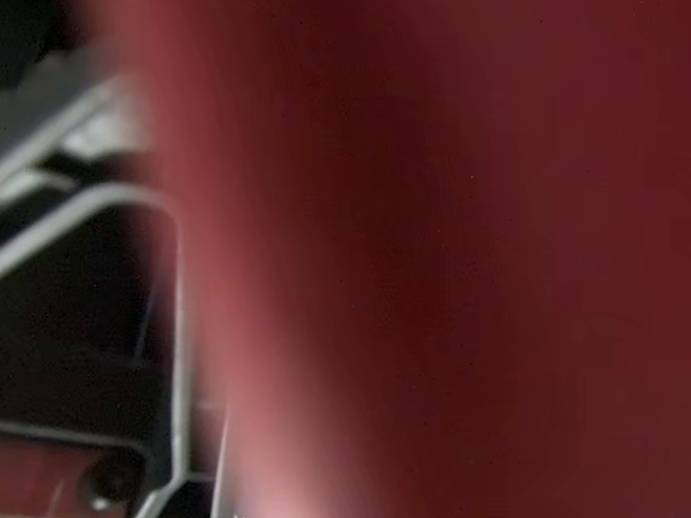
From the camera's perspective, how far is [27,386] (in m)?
0.102

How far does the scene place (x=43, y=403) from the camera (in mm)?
102

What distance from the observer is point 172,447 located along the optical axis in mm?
104

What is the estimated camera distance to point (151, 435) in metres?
0.107

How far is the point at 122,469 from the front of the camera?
0.352 feet
